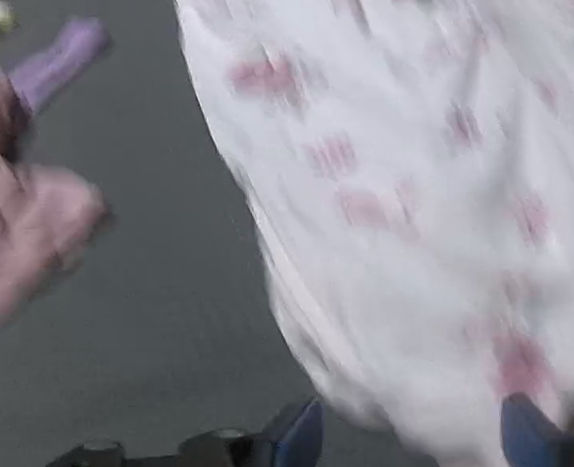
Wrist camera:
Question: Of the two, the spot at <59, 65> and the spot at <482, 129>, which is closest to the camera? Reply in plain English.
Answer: It's the spot at <482, 129>.

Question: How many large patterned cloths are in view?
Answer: One

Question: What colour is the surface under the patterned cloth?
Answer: Dark grey

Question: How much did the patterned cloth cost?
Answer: Can't tell from the photo

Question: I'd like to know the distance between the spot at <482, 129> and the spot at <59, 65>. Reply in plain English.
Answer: Approximately 36.6 centimeters.

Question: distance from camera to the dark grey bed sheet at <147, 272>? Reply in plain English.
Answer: Roughly 33.0 centimeters.

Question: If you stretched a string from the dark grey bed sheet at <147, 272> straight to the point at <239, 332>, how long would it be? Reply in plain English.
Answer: Roughly 7.1 centimeters.

